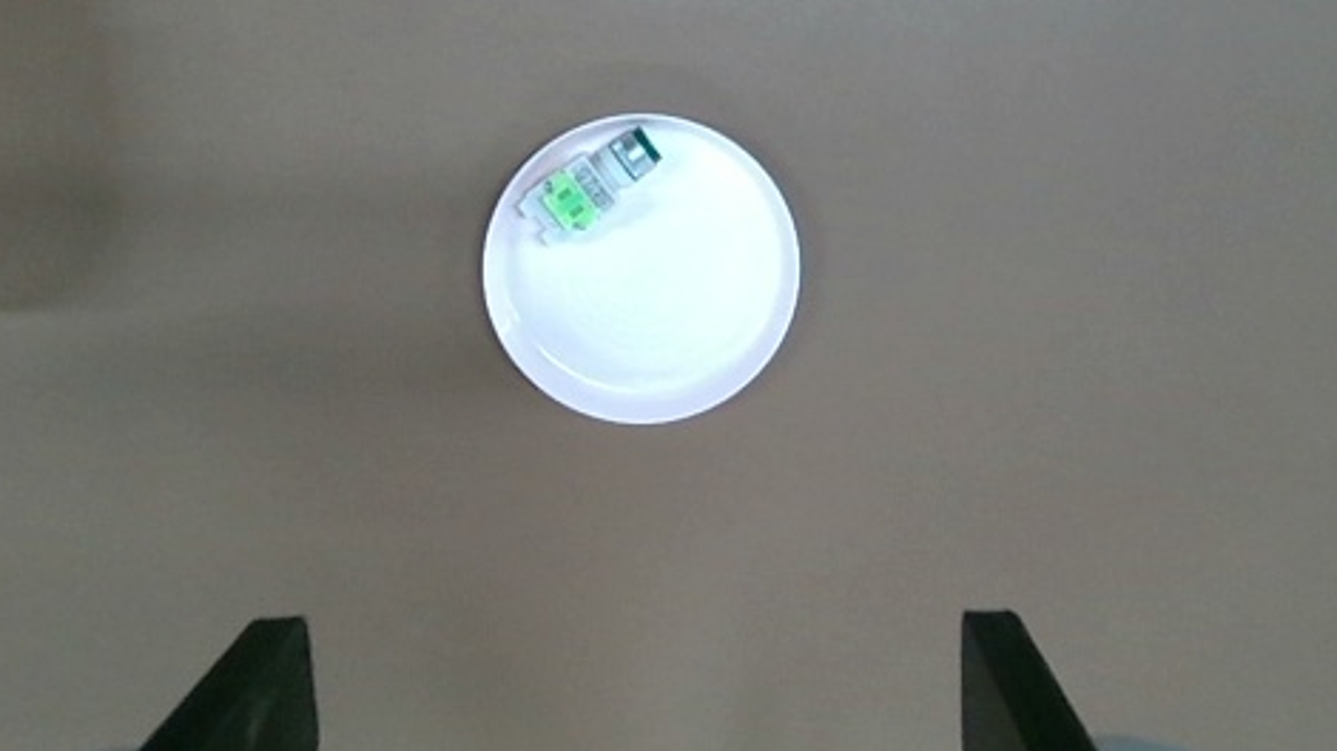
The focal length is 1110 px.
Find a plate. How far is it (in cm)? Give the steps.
Location: (641, 317)
Endpoints: (485, 268), (800, 268)
Apparent size = 800 - 485 = 315 px
Physical size ≈ 18.5 cm
Distance from the camera = focal length * physical size / apparent size = 1110 * 18.5 / 315 = 65.2 cm
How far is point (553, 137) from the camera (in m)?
0.64
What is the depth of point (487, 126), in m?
0.64
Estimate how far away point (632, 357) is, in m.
0.66
